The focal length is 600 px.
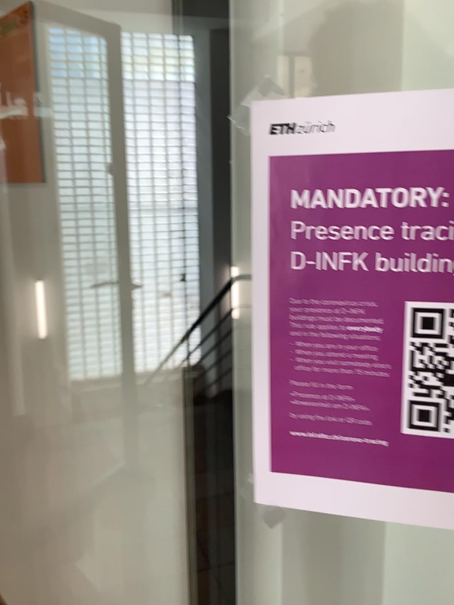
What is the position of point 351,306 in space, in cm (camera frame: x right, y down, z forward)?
(9, 0, 41)

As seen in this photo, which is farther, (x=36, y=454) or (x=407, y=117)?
(x=36, y=454)

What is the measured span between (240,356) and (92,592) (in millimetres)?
1012

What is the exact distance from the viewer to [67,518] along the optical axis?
1648 millimetres

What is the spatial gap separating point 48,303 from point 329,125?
1.27m

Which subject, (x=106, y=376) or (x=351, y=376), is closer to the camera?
(x=351, y=376)

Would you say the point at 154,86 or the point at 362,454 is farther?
the point at 154,86

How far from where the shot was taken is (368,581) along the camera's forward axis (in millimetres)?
1103

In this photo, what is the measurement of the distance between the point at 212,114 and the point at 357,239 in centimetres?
50

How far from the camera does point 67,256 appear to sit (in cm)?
142

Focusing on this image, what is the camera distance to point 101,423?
141 centimetres

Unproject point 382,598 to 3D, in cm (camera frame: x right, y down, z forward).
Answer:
(28, 54, 113)

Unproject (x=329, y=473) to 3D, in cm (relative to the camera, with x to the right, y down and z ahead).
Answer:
(8, 13, 45)

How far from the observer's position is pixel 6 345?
182cm

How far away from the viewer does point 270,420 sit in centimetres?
45

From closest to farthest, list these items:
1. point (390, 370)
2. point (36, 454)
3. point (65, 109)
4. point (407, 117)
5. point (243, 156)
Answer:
1. point (407, 117)
2. point (390, 370)
3. point (243, 156)
4. point (65, 109)
5. point (36, 454)

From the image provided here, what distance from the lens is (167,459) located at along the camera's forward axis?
1190 mm

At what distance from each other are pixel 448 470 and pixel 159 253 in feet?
2.47

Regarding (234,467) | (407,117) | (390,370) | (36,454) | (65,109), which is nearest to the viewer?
(407,117)

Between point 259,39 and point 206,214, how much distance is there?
10.0 inches

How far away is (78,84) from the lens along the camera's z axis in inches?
49.9

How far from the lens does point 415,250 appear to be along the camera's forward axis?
392 millimetres

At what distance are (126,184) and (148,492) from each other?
0.64m
